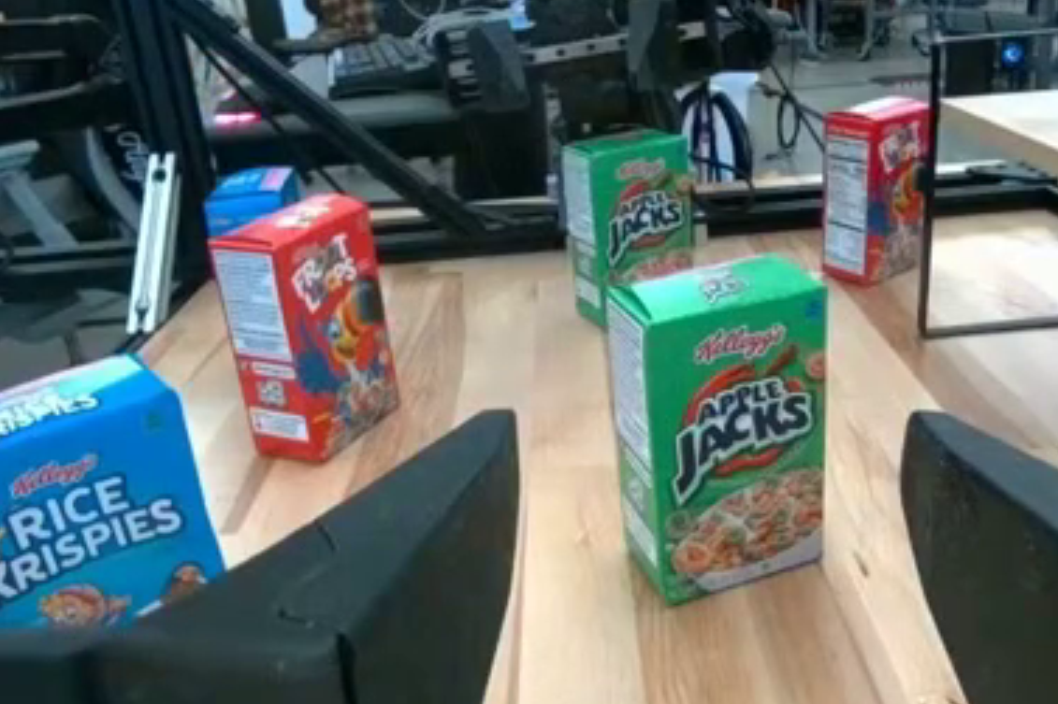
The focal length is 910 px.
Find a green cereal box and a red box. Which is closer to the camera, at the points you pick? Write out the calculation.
Green cereal box: pixel (717, 329), depth ≈ 31.7 cm
Red box: pixel (298, 287), depth ≈ 44.0 cm
Depths: 31.7 < 44.0
Answer: green cereal box
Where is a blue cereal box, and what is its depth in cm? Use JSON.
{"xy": [49, 489], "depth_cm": 26.5}
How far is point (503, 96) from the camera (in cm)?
56.0
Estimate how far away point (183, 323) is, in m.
0.646
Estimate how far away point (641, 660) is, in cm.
32.1
